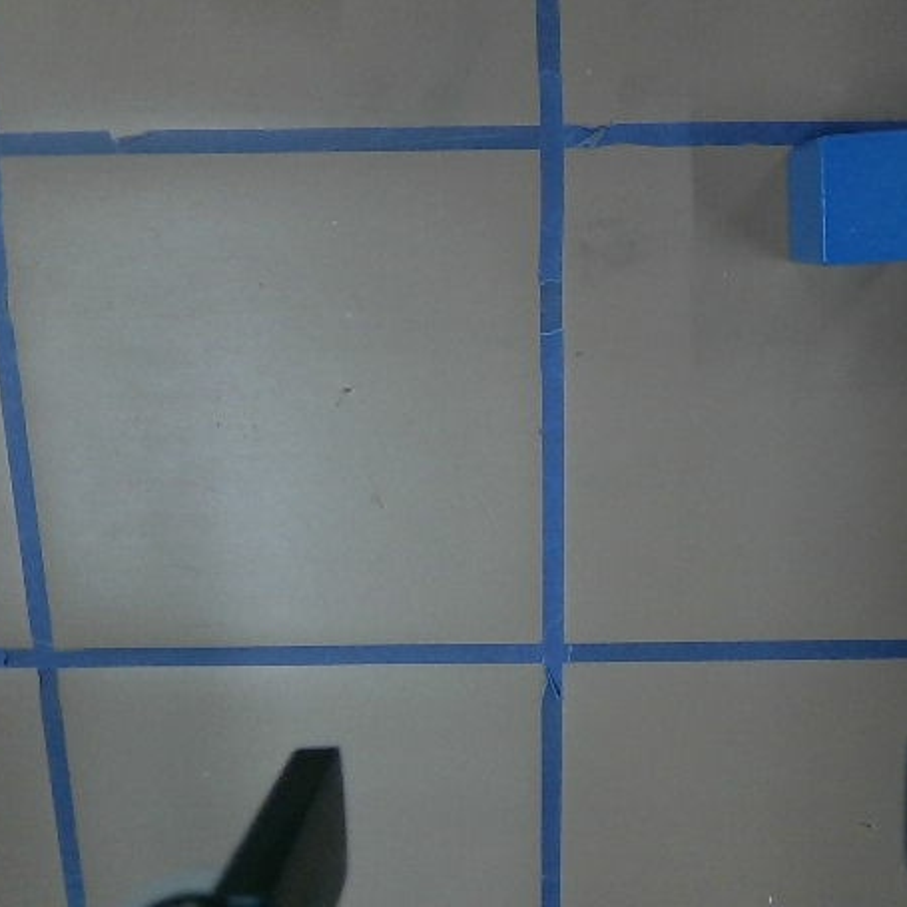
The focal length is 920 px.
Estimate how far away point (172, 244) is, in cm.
40.8
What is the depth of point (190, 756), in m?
0.457
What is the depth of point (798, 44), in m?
0.393
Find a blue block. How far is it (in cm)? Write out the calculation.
Position in the image: (868, 190)
Edge pixels: (865, 133), (872, 261)
Size in pixels = sqrt((872 - 865)**2 + (261 - 133)**2) = 128 px
True size ~ 4.9 cm
Distance from the camera = focal length * true size / size in pixels = 920 * 4.9 / 128 = 35.2 cm
